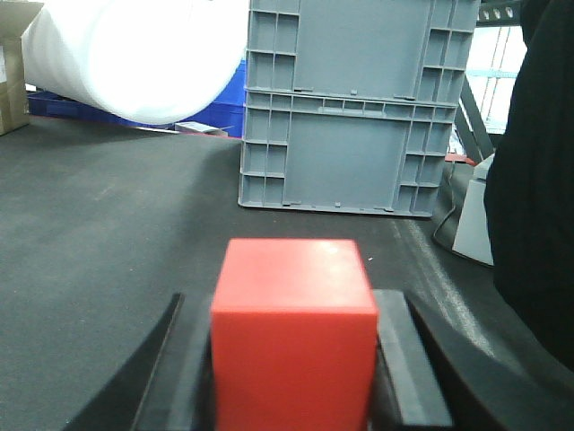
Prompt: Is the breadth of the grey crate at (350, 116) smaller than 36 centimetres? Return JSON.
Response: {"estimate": true}

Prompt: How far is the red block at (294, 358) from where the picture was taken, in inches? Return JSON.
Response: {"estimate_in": 3}

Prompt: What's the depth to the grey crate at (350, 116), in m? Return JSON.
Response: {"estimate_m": 0.83}

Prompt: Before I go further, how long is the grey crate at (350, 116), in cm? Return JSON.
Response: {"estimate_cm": 39}

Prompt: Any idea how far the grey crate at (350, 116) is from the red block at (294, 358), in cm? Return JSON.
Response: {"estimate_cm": 77}

